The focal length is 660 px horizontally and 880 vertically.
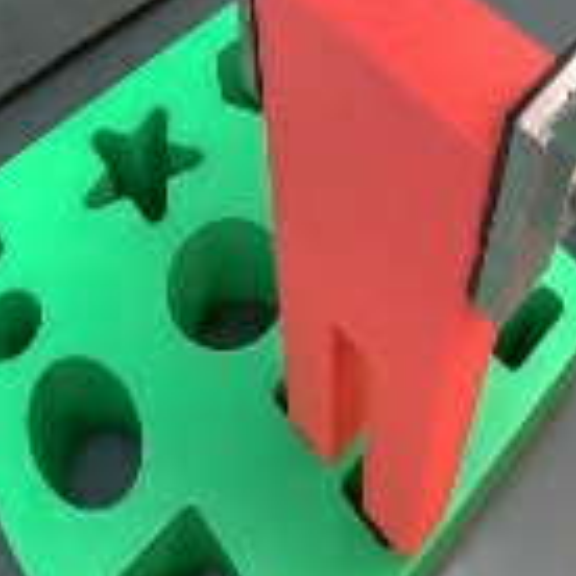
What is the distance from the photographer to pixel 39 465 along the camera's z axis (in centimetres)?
26.2

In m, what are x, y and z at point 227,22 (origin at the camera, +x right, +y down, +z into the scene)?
(-0.032, -0.107, 0.356)

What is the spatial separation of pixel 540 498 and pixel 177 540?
0.159 m

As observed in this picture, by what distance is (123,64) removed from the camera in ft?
1.391

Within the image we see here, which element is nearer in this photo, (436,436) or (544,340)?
(436,436)

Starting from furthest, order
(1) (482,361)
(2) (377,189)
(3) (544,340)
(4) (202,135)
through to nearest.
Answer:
(4) (202,135)
(3) (544,340)
(1) (482,361)
(2) (377,189)

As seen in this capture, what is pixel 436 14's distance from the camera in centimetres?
12.5

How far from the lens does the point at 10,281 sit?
0.952ft

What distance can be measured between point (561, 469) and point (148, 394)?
0.186 meters

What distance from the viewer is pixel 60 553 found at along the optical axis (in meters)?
0.237

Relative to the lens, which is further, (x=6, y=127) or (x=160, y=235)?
(x=6, y=127)

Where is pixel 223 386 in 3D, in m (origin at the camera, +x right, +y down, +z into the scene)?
(-0.025, 0.029, 0.263)

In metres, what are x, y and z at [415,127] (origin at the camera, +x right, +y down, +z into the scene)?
(0.024, -0.022, 0.120)

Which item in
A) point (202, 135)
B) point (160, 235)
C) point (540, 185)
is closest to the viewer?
point (540, 185)

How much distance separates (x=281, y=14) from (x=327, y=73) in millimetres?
14

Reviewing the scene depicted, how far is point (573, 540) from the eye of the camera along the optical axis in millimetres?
277

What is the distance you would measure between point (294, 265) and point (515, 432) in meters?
0.119

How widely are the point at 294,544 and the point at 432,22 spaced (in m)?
0.156

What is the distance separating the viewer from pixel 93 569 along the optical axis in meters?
0.234

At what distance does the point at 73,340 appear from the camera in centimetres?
27.5

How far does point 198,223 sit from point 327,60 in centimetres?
17.5

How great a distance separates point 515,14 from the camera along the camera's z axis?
43.2cm

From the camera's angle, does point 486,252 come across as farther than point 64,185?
No
